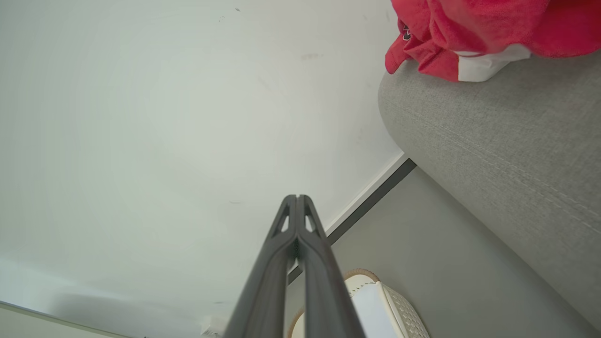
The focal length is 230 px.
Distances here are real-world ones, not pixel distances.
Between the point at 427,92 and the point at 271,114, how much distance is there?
1.154 feet

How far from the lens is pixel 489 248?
1.401ft

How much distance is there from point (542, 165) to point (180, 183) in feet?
2.196

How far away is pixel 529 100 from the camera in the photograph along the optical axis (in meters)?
0.164

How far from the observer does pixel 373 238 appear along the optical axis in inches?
26.73

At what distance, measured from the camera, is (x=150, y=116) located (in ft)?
1.685

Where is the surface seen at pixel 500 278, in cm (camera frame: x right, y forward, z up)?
(36.3, 39.1, -16.2)

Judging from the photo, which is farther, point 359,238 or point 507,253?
point 359,238

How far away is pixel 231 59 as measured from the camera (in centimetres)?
47.2

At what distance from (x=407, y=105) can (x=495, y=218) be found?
0.175 m

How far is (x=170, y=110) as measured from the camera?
512 mm

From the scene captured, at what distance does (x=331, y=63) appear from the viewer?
19.47 inches

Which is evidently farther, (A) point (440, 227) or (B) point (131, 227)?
(B) point (131, 227)

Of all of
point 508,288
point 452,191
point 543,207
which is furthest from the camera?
point 508,288

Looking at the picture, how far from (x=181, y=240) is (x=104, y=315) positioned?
56.4 cm

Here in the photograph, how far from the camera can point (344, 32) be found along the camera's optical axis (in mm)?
466

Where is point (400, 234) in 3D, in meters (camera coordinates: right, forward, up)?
(0.275, 0.608, -0.124)

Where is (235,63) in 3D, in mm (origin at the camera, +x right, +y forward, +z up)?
(-131, 476, 263)

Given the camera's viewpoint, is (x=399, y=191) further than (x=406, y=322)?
Yes

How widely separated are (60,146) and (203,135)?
343 millimetres

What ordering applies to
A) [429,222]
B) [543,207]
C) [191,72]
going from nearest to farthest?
[543,207] < [191,72] < [429,222]

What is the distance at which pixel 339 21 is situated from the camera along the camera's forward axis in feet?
1.492

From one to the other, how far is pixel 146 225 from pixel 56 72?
418 mm
